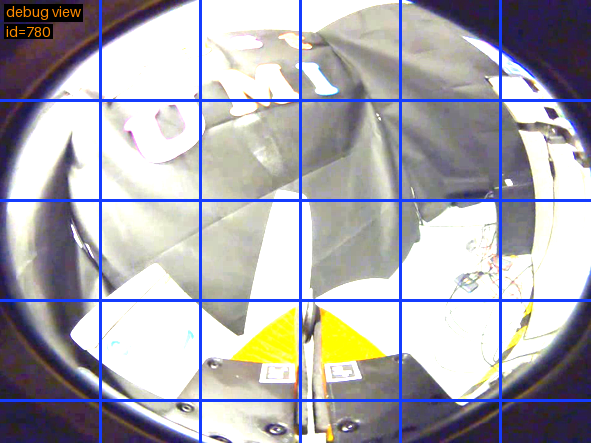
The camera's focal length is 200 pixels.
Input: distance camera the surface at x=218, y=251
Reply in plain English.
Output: The surface at x=218, y=251 sits 652 millimeters from the camera.
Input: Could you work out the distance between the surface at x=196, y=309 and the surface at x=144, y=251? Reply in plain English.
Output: The segment joining the surface at x=196, y=309 and the surface at x=144, y=251 has a length of 297 millimeters.
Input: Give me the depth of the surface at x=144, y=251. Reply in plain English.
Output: In camera coordinates, the surface at x=144, y=251 has a depth of 535 millimeters.
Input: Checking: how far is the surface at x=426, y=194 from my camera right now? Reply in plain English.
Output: Seen from the camera, the surface at x=426, y=194 lies at a depth of 1071 millimeters.
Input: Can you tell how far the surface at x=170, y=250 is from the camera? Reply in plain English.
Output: From the viewpoint of this photo, the surface at x=170, y=250 is 579 millimeters away.
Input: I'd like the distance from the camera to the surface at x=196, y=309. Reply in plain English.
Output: From the look of it, the surface at x=196, y=309 is 454 millimeters from the camera.
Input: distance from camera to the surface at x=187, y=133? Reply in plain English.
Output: The surface at x=187, y=133 has a depth from the camera of 580 millimeters.
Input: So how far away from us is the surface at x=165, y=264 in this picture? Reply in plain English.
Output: The surface at x=165, y=264 has a depth from the camera of 567 millimeters.
